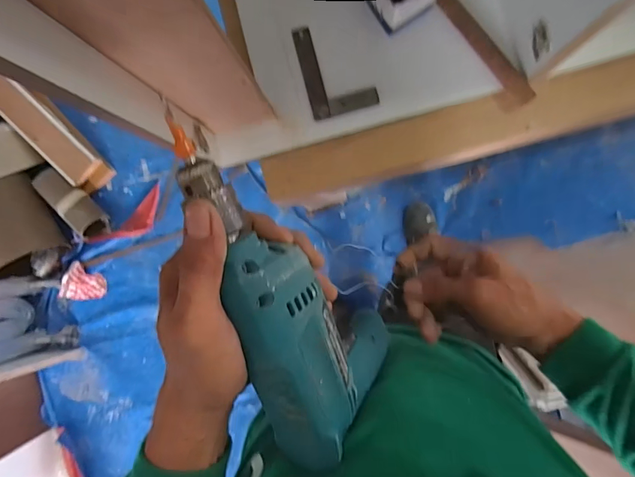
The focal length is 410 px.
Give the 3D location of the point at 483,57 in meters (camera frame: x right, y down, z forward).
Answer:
(0.300, -0.328, 0.737)

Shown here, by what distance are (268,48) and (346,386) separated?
71.1 centimetres

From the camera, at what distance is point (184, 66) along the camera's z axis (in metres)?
0.520

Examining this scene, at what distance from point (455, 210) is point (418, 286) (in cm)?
104.9

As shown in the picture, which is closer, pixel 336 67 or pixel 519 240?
pixel 336 67

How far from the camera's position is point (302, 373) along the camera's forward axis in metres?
0.253

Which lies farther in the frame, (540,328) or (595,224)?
(595,224)

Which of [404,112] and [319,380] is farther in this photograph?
[404,112]

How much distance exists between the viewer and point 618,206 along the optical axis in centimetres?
130.6

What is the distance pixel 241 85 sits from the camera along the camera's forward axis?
1.981 ft

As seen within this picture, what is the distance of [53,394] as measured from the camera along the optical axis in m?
1.540

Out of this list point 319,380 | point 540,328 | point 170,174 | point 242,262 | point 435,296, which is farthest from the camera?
point 170,174

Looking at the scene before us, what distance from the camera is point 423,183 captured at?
4.514ft

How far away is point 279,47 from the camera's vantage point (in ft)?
2.607

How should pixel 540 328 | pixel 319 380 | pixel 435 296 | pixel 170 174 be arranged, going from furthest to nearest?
pixel 170 174 > pixel 435 296 > pixel 540 328 > pixel 319 380

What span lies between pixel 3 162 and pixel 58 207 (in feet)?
1.099

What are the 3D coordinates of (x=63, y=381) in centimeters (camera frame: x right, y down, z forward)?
(-97.6, 54.9, 156.3)

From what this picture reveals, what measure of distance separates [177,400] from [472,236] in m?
1.288

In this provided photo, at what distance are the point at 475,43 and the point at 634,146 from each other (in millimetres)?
909

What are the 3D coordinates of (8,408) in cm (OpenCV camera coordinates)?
(-103.5, 56.8, 135.9)

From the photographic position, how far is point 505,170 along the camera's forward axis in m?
1.340

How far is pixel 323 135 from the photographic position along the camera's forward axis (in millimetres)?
787

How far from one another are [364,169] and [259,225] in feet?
2.046
